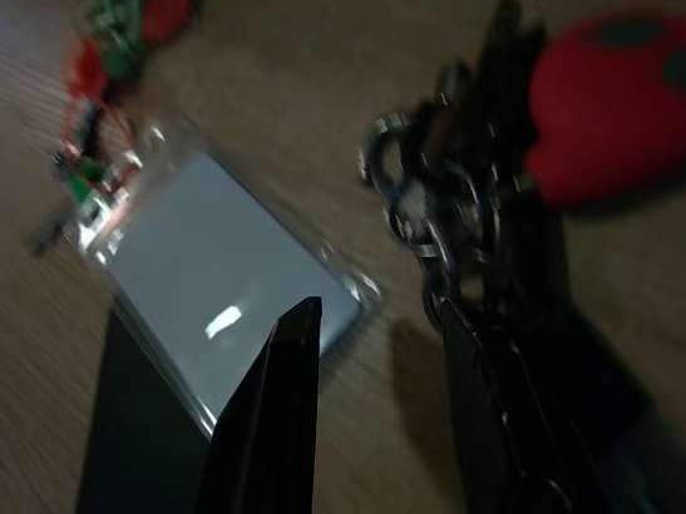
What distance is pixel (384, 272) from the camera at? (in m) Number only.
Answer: 0.131
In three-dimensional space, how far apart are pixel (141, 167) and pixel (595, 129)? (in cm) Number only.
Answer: 14.1
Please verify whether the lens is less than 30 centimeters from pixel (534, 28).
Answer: Yes
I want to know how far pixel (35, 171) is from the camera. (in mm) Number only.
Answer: 192
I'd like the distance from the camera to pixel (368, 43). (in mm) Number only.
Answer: 149
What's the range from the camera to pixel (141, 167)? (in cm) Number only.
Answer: 17.4
